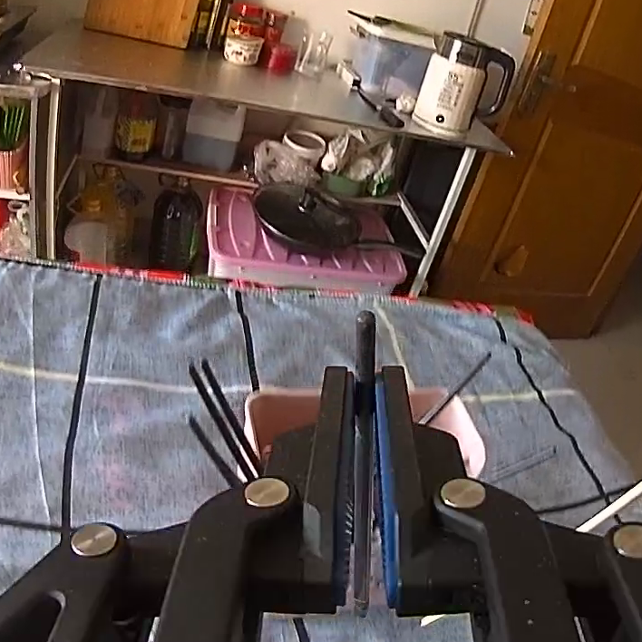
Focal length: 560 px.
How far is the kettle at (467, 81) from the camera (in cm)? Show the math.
True size ≈ 23.8 cm
Edge pixels: (449, 134), (481, 42)
Size in pixels = √((481 - 449)² + (134 - 42)²) = 97 px
Depth = focal length · true size / size in pixels = 560 · 23.8 / 97 = 137.4 cm
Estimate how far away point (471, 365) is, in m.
0.633
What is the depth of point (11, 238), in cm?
128.5
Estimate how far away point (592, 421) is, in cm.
60.1
